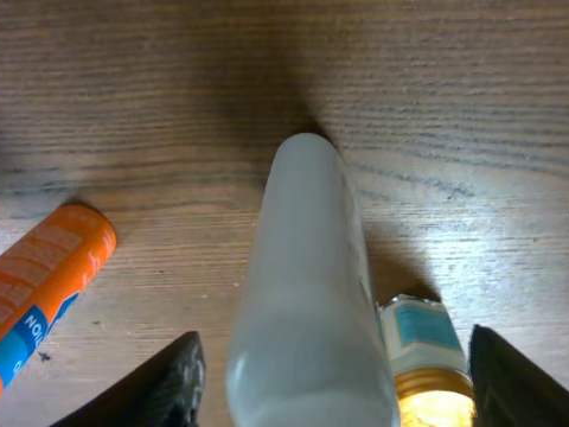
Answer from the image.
Is the orange tube left or right of the robot hand?
left
what's the forward distance to the orange tube from the fingertips along the tool axis
Give it in cm. Just the number.
1.7
What's the horizontal offset of the container near (x=307, y=378) from the tool tip in this view? Give it in cm. Just the number. Positive means right.
-0.2
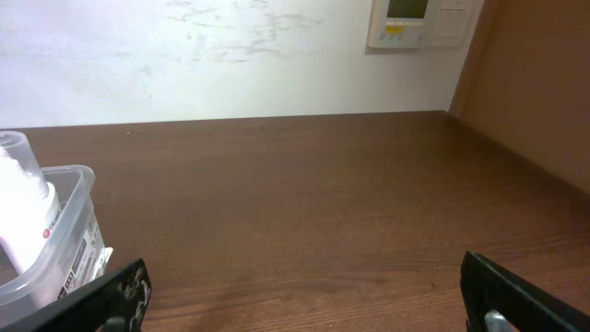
Is the container near (x=68, y=266) left or right of the robot hand?
left
what's the forward distance to the bottle from the fingertips along the tool axis
Give it in cm. Just the number.
10.1
What's the horizontal offset of the bottle from the tool tip in this view? Give it in cm. Just the number. Use signs: + is right.
-18.0
